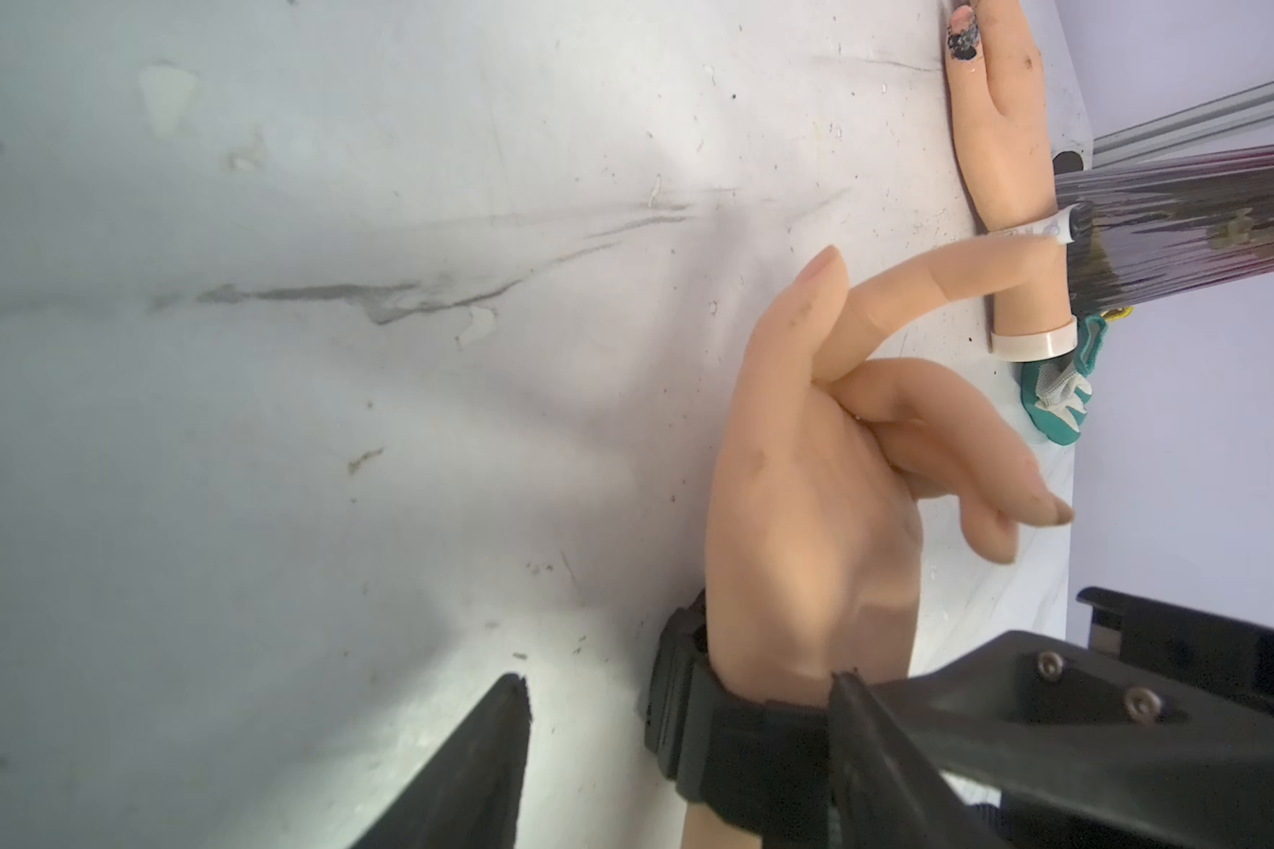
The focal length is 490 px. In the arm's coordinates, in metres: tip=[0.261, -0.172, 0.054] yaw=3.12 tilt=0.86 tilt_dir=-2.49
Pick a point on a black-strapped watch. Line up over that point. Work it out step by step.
Black-strapped watch: at (743, 752)
Where the gripper would land: (572, 635)
Gap right in the image ≈ 0.013 m
Gap up in the image ≈ -0.013 m
Image right, in the arm's axes = (cos(yaw), sin(yaw)) = (cos(3.12), sin(3.12)) = (-1.000, 0.022)
Image up, in the arm's axes = (-sin(yaw), cos(yaw)) = (-0.022, -1.000)
Move = gap right × image right + gap up × image up = 0.013 × (-1.000, 0.022) + (-0.013) × (-0.022, -1.000) = (-0.013, 0.013) m
Target = tip + move = (0.261, -0.172) + (-0.013, 0.013) = (0.248, -0.159) m
Distance to move = √((-0.013)² + 0.013²) = 0.018 m
Lined up already (within 0.02 m)? 0.018 < 0.02, so yes
